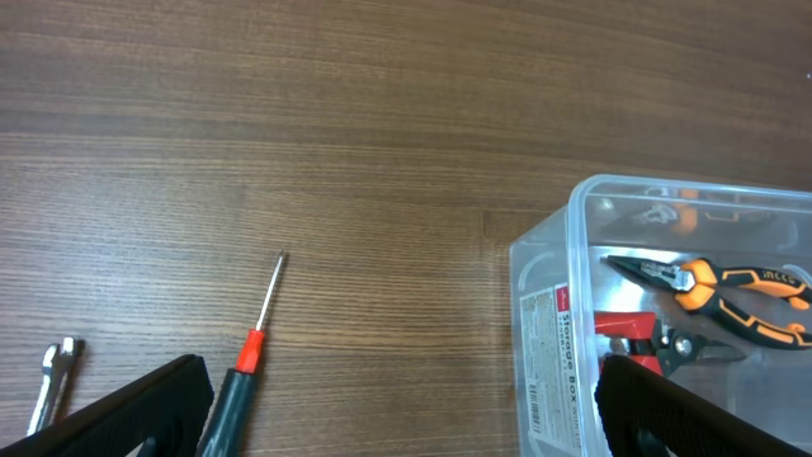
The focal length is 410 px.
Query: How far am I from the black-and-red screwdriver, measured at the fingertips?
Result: Approximately 17.3 cm.
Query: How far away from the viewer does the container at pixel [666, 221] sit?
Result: Its depth is about 25.9 cm.
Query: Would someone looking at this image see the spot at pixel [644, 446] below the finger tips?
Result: Yes.
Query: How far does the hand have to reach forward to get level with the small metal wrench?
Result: Close to 9.6 cm.
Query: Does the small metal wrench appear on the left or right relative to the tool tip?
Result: Left, I think.
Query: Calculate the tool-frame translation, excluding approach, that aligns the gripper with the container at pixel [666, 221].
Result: The gripper should go 16.5 cm right and 3.7 cm down.
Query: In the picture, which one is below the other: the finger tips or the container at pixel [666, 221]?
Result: In the picture, the finger tips are below the container at pixel [666, 221].
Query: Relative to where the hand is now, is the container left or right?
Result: Right.
